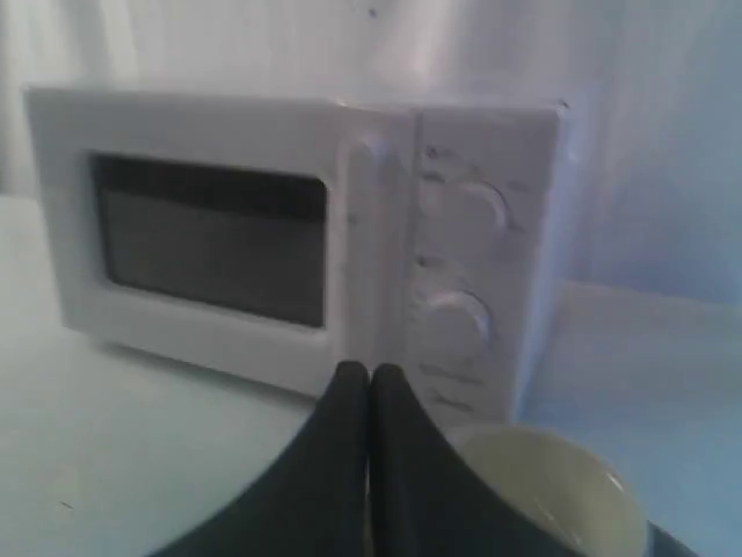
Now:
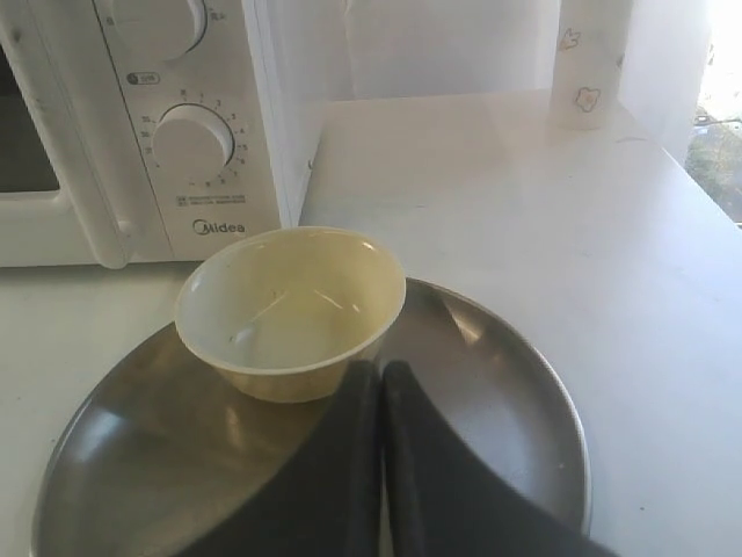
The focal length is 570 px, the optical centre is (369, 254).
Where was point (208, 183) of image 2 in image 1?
[452, 361]
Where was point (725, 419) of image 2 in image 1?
out of view
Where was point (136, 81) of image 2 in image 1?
[423, 263]
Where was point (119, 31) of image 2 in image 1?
[425, 225]
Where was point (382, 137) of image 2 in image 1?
[616, 330]
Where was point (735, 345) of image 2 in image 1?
out of view
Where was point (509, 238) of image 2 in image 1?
out of view
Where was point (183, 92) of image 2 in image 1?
[462, 281]
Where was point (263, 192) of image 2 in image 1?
[505, 382]
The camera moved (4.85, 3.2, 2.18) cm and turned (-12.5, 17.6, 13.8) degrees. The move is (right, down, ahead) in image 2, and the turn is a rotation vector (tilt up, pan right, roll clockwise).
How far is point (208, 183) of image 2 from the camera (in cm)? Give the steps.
In image 1: (452, 361)
Lens distortion: small
Corrected for the turn = (452, 361) rotated by (12.5, -17.6, -13.8) degrees = (284, 234)
Parallax in x = 284 - 208 = 76 px
Pixels from centre = 284 - 369 = -85 px
Depth = (focal length * move right - pixels from centre * move ahead) / parallax = (570 * 4.85 - (-85) * 2.18) / 76 = (2764.5 - (-185.3)) / 76 = 2949.8 / 76 = 38.8 cm
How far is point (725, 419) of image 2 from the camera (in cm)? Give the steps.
In image 1: out of view, so can't triangulate
Depth by eye ≈ 30.0 cm
